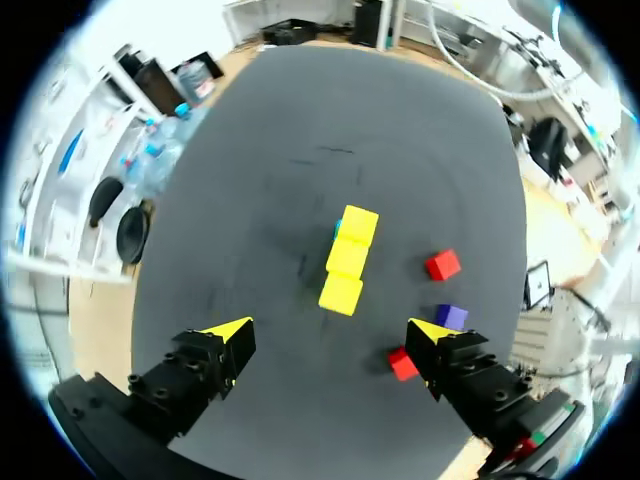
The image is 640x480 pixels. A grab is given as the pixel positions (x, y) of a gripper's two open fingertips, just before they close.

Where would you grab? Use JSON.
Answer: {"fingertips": [[417, 253], [459, 275]]}

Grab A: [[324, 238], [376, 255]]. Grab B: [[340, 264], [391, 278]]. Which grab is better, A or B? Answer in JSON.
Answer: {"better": "A", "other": "finger_hits_object"}

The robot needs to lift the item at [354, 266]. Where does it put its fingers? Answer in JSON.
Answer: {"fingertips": [[319, 255], [371, 268]]}

